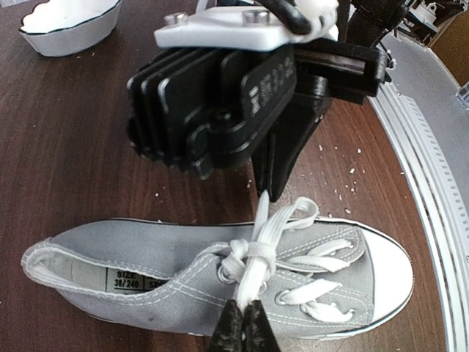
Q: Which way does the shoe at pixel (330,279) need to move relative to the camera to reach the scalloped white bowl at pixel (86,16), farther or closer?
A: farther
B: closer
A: A
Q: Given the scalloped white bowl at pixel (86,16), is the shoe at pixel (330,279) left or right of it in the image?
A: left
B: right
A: B
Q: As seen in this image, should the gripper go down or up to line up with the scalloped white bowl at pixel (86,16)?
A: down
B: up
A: B
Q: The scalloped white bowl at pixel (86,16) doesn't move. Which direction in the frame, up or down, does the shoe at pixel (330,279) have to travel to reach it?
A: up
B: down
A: A
